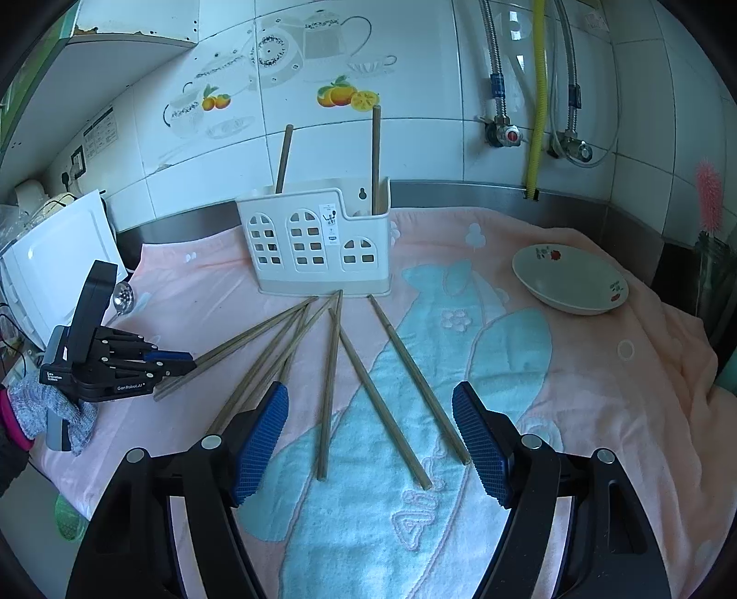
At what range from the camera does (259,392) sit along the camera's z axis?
0.247m

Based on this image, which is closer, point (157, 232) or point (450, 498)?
point (450, 498)

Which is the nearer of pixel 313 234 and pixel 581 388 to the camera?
pixel 581 388

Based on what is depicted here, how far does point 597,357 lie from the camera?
9.10 inches

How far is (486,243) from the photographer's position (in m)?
0.433

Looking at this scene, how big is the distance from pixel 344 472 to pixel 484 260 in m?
0.368

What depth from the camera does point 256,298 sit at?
0.382 meters

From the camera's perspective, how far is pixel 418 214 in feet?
1.401

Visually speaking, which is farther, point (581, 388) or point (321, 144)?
point (321, 144)

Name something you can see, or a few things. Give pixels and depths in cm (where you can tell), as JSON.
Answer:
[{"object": "white appliance", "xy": [60, 272]}, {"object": "white bowl", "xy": [568, 281], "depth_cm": 33.9}, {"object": "white plastic utensil holder", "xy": [318, 249], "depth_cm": 33.1}]

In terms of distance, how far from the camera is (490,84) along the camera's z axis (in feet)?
1.006

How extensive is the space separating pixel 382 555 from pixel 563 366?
0.237 meters

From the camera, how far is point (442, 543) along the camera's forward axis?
5.23 inches

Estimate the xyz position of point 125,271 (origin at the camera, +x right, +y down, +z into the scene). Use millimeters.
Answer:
(-590, -103, 496)

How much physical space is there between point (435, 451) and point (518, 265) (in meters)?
0.291

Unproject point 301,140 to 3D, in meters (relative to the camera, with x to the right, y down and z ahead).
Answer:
(-0.111, -0.287, 0.401)

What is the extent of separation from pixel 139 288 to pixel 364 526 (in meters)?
0.582

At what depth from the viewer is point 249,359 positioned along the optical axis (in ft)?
0.927
